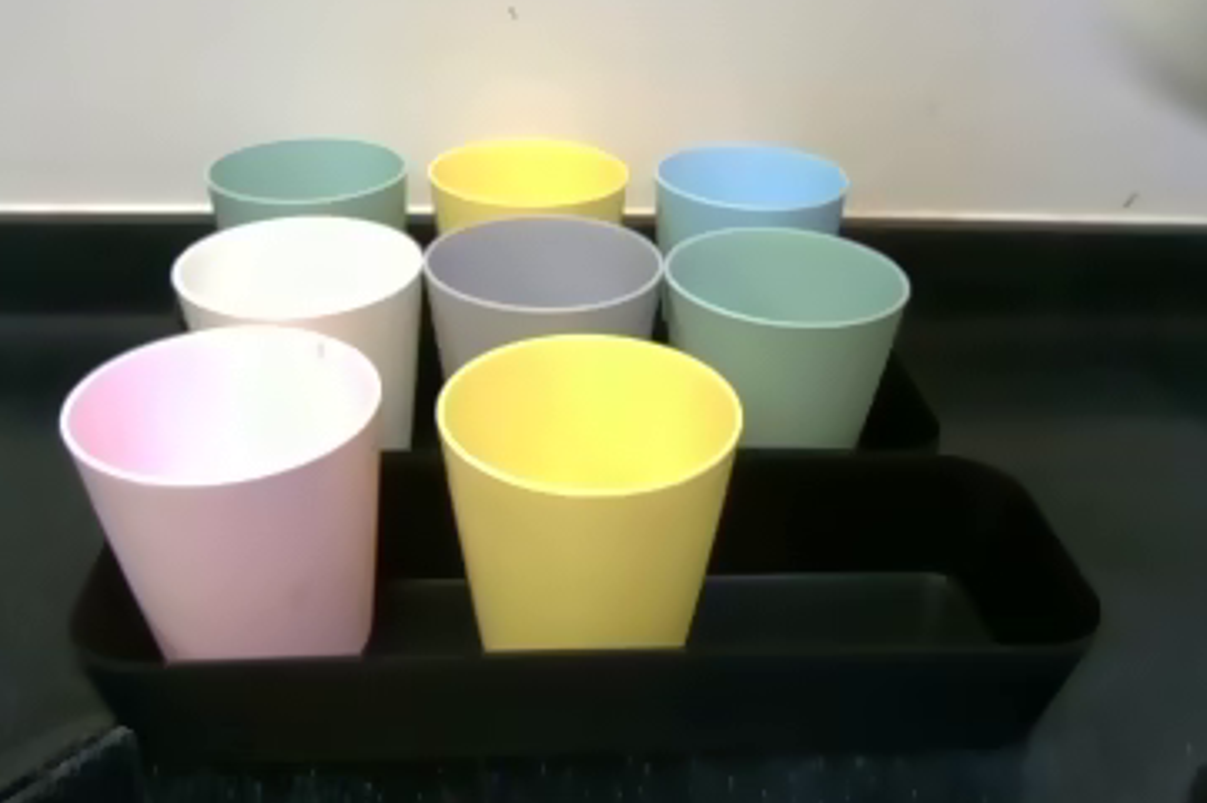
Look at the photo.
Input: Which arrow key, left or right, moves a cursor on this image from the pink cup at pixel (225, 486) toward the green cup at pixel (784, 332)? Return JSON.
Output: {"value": "right"}
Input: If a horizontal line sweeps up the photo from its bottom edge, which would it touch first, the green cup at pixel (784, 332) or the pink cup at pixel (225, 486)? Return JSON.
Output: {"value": "the pink cup"}
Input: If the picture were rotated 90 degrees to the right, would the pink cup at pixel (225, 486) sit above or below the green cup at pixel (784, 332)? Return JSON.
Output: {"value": "above"}
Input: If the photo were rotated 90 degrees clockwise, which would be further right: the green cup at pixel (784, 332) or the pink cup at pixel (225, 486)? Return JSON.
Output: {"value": "the green cup"}
